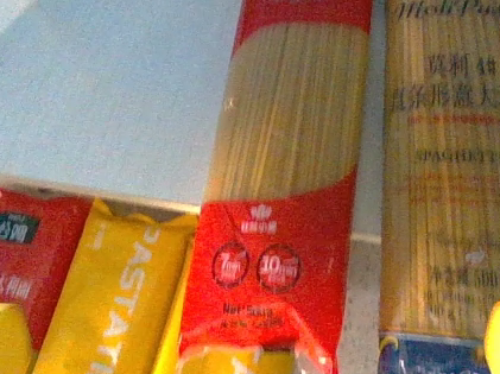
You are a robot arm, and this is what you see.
the shelved red pack at [289, 138] fingertip range (m): 0.160
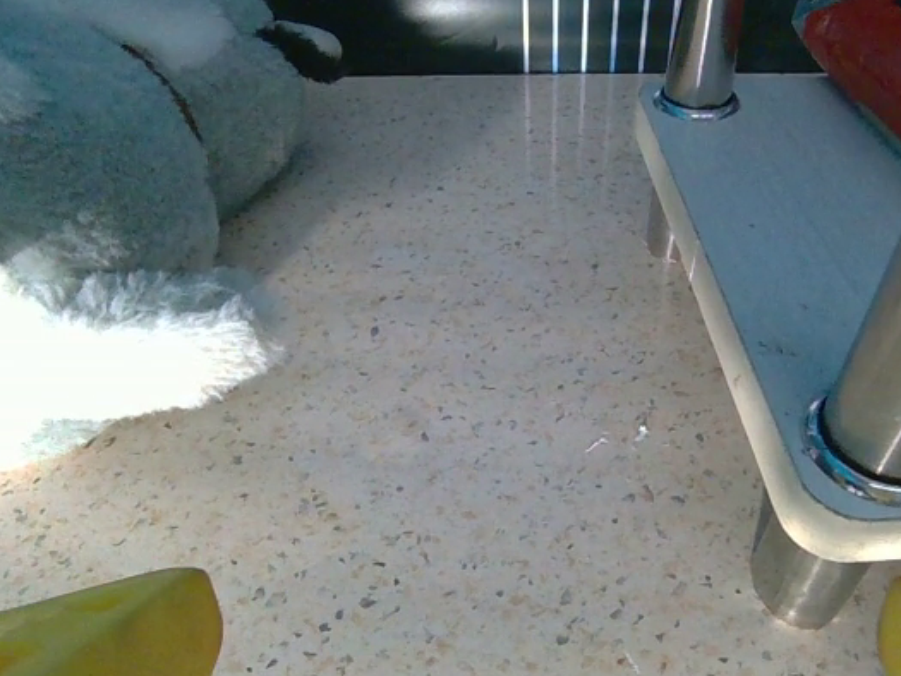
the fluffy grey-and-white plush toy at [108, 213] fingertip range (m): 0.164
